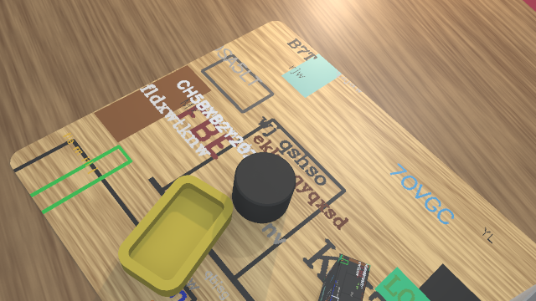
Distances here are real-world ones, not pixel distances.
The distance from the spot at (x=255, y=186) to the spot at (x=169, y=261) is 9.2 cm.
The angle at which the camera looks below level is 56 deg.
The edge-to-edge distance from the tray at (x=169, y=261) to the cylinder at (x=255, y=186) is 0.4 cm.
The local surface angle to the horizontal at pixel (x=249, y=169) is 0 deg.
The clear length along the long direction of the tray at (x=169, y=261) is 8.0 cm.
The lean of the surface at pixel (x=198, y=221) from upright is 90 deg.
